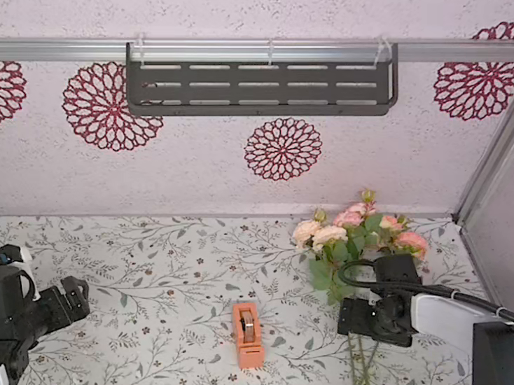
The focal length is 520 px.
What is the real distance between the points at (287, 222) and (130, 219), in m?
0.373
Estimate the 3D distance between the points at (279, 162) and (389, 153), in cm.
24.3
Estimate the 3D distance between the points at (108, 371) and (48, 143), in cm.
50.5
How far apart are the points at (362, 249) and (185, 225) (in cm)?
40.2
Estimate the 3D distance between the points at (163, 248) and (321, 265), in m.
0.352
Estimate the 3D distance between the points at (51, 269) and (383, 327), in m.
0.690
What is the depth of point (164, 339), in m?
1.030
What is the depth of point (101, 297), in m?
1.099
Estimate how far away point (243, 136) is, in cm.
112.3
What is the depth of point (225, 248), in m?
1.184
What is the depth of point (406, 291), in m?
0.757
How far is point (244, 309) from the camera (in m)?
0.996
